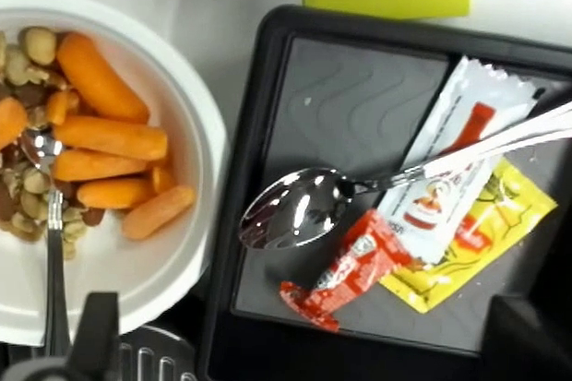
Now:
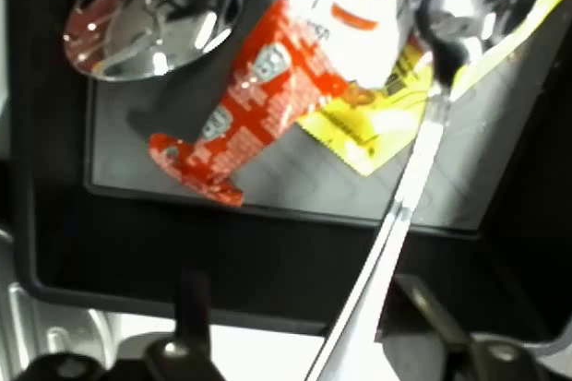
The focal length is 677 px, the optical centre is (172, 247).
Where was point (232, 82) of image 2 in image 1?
[337, 255]
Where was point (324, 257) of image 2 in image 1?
[390, 367]
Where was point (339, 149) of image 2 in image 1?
[404, 297]
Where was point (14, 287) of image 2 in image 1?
[184, 375]
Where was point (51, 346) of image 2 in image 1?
out of view
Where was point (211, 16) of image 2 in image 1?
[328, 217]
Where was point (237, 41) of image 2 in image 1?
[340, 232]
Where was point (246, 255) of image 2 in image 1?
[340, 363]
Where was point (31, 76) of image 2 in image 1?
[226, 253]
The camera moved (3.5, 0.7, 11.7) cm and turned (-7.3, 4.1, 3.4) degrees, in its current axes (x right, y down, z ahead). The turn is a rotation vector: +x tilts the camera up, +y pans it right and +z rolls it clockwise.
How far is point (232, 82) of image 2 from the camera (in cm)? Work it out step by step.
Same point in image 1: (337, 255)
Lens distortion: small
Corrected for the turn = (337, 255) rotated by (7.3, -4.1, -3.4) degrees = (285, 161)
Shift in y = 161 − 82 = 79 px
Pixels from centre = 161 − 247 = -86 px
Depth = (focal length × move down − pixels from centre × move ahead) ÷ shift = (677 × 0.7 − (-86) × 11.7) ÷ 79 = (473.9 − (-1006.2)) ÷ 79 = 1480.1 ÷ 79 = 18.7 cm
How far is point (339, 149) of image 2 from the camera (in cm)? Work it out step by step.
Same point in image 1: (404, 297)
Lens distortion: small
Corrected for the turn = (404, 297) rotated by (7.3, -4.1, -3.4) degrees = (351, 198)
Shift in y = 198 − 149 = 49 px
Pixels from centre = 198 − 247 = -49 px
Depth = (focal length × move down − pixels from centre × move ahead) ÷ shift = (677 × 0.7 − (-49) × 11.7) ÷ 49 = (473.9 − (-573.3)) ÷ 49 = 1047.2 ÷ 49 = 21.4 cm
